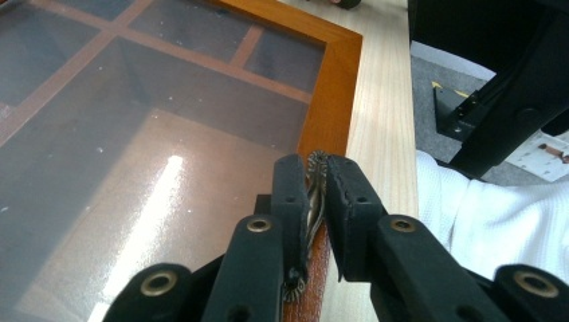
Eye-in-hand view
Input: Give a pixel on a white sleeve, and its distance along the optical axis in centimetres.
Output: column 485, row 216, 30 cm
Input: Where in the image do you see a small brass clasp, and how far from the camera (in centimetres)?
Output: column 316, row 195, 10 cm
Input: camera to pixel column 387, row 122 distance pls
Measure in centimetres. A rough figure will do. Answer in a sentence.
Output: From the lens, pixel column 387, row 122 is about 25 cm away.
